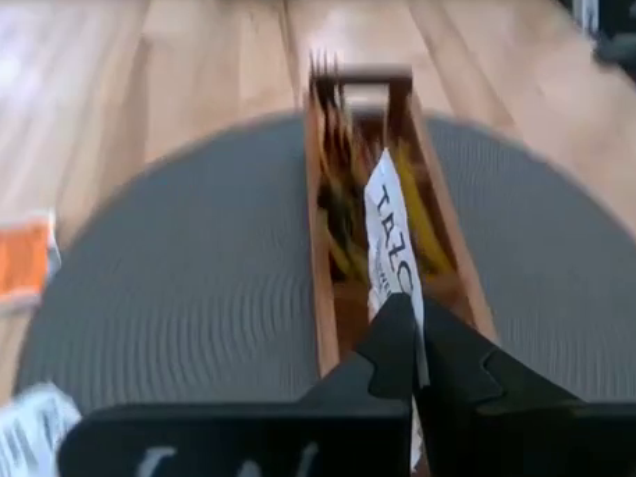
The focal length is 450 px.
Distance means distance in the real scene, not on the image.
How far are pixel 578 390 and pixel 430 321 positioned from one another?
19.1 centimetres

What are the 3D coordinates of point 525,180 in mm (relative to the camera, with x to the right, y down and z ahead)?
(157, -44, 324)

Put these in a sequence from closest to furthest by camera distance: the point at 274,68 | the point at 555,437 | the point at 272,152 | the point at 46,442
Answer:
the point at 555,437, the point at 46,442, the point at 272,152, the point at 274,68

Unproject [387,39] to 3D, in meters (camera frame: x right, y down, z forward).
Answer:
(0.072, -0.205, 0.457)

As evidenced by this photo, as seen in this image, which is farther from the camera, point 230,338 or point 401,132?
point 401,132

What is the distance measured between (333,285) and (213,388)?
81 mm

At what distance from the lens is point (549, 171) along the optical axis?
0.330m

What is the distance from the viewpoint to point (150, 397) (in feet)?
0.748

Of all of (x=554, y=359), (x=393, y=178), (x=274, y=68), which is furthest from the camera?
(x=274, y=68)

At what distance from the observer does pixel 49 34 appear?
1.488 feet

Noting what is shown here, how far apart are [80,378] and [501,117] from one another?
355 millimetres

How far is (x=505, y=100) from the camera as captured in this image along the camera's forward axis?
1.282ft

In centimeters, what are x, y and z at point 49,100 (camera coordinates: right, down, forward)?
(-21.3, -11.0, 38.6)

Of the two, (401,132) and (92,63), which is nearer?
(401,132)

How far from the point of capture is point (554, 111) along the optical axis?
1.253ft

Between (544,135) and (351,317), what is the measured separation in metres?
0.265

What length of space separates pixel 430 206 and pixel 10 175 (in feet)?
0.932

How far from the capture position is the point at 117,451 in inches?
1.45

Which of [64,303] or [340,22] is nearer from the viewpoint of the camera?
[64,303]

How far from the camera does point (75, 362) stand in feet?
0.789

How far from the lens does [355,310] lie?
208 millimetres

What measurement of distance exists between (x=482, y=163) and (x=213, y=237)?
0.204 meters

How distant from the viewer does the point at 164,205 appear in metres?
0.309
